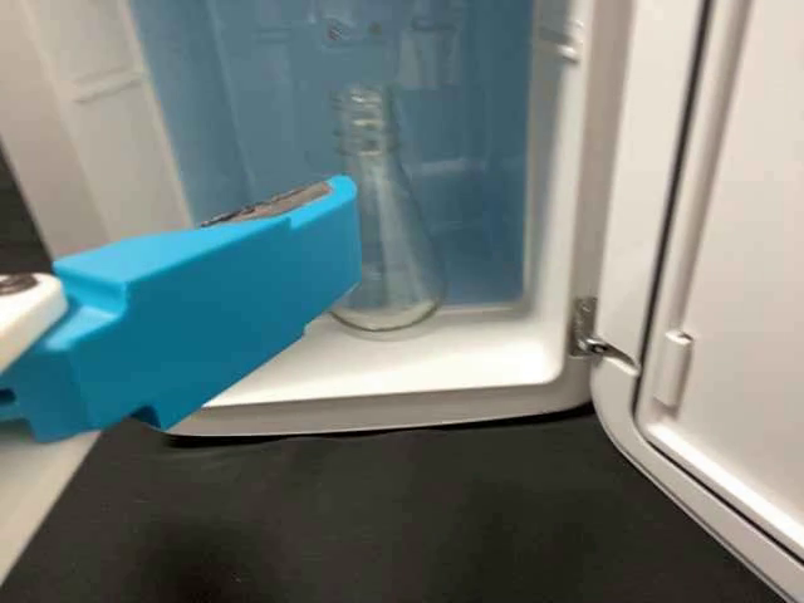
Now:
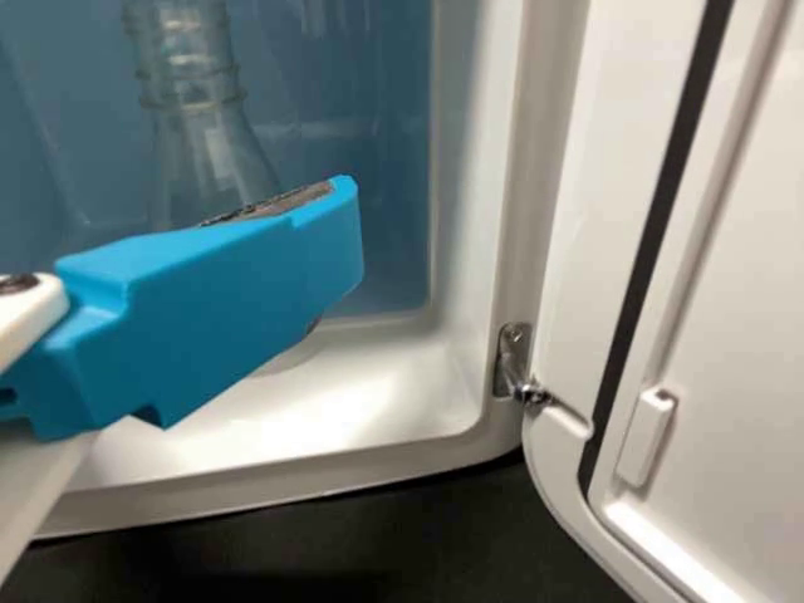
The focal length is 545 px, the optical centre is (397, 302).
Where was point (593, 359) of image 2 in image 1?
[636, 315]
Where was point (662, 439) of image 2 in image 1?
[685, 369]
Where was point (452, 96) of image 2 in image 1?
[543, 140]
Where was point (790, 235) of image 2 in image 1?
[744, 219]
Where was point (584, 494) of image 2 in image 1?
[634, 419]
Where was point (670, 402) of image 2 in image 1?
[687, 340]
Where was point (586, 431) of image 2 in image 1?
[634, 371]
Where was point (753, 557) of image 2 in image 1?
[747, 448]
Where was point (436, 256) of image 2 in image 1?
[531, 258]
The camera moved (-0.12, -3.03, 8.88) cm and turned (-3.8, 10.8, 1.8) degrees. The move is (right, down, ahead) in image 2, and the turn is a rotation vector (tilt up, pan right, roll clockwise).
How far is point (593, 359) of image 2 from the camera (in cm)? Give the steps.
Match in image 1: (636, 315)
Lens distortion: small
Without the rotation = (636, 315) rotated by (3.8, -10.8, -1.8) degrees = (521, 274)
Parallax in y = 274 − 359 = -85 px
Pixels from centre = 274 − 302 = -28 px
Depth = (focal length × move down − pixels from centre × move ahead) ÷ parallax = (545 × (-3.03) − (-28) × 8.88) ÷ (-85) = (-1651.35 − (-248.64)) ÷ (-85) = -1402.71 ÷ (-85) = 16.5 cm
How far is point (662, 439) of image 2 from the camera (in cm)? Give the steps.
Match in image 1: (685, 369)
Lens distortion: small
Without the rotation = (685, 369) rotated by (3.8, -10.8, -1.8) degrees = (564, 322)
Parallax in y = 322 − 439 = -117 px
Pixels from centre = 322 − 302 = 20 px
Depth = (focal length × move down − pixels from centre × move ahead) ÷ parallax = (545 × (-3.03) − 20 × 8.88) ÷ (-117) = (-1651.35 − 177.6) ÷ (-117) = -1828.95 ÷ (-117) = 15.6 cm
